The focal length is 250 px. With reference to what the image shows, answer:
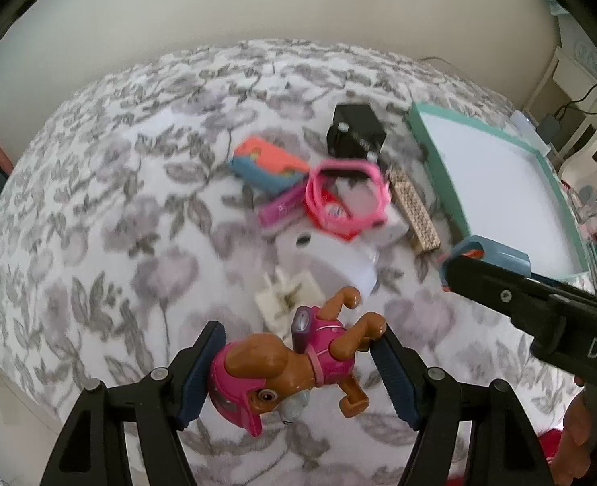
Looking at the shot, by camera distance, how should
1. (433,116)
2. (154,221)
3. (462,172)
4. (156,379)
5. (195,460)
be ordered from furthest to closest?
(433,116) → (462,172) → (154,221) → (195,460) → (156,379)

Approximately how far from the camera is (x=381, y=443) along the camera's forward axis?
12.9 centimetres

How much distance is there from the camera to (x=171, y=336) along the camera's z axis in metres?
0.160

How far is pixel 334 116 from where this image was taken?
0.826ft

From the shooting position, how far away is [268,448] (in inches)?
5.03

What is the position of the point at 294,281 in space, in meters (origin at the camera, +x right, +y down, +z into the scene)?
(-0.002, 0.022, 0.140)

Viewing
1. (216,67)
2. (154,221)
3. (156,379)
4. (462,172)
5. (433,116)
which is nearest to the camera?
(156,379)

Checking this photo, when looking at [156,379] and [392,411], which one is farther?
[392,411]

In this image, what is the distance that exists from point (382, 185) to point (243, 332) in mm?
140

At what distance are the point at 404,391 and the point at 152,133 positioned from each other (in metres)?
0.350

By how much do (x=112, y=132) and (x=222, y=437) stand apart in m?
0.411

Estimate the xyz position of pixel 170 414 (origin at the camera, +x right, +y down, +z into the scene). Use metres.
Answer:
(-0.040, 0.052, 0.055)

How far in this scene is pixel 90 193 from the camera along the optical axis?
21.9 centimetres

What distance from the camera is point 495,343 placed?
6.30 inches

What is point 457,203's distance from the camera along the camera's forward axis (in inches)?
7.44

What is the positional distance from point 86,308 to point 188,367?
18.4 centimetres

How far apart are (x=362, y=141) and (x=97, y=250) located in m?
0.278

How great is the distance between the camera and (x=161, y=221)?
20.2 cm

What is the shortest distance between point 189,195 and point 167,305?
103 mm

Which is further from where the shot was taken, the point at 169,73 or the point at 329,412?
the point at 169,73

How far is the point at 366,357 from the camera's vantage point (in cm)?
16.0

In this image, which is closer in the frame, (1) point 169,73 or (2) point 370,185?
(2) point 370,185

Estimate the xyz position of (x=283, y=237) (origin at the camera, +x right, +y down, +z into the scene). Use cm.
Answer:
(-1.2, -0.5, 19.9)
